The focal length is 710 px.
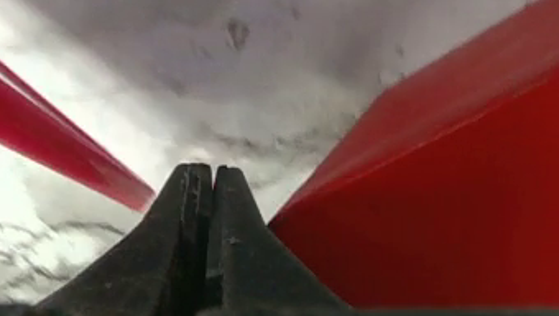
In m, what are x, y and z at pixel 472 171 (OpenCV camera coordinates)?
(0.029, 0.002, 0.111)

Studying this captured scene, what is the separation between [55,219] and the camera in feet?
0.781

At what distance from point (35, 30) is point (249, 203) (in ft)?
0.400

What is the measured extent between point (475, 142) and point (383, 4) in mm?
66

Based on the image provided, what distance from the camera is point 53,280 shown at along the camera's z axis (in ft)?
0.820

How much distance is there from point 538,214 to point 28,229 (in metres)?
0.185

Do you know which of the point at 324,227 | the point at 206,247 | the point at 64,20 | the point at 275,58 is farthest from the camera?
the point at 64,20

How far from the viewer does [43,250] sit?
0.246 m

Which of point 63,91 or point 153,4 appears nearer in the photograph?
point 153,4

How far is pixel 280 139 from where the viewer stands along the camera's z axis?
0.626 feet

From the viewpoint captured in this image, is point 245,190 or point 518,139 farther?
point 245,190

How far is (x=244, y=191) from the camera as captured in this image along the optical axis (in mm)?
126

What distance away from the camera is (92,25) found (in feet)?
0.657

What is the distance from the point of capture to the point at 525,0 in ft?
0.501

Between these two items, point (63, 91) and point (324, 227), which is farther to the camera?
point (63, 91)

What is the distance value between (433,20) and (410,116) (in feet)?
0.130

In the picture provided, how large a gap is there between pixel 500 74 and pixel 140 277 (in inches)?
2.56

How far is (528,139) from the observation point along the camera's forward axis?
10.5cm

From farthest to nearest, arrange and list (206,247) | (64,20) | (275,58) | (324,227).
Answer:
1. (64,20)
2. (275,58)
3. (324,227)
4. (206,247)

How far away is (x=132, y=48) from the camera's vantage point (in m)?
0.198

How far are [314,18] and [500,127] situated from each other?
3.04 inches

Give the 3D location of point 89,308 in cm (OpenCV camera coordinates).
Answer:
(-2.0, 1.6, 7.7)

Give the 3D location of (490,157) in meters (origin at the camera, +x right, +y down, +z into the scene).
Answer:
(0.031, 0.000, 0.108)
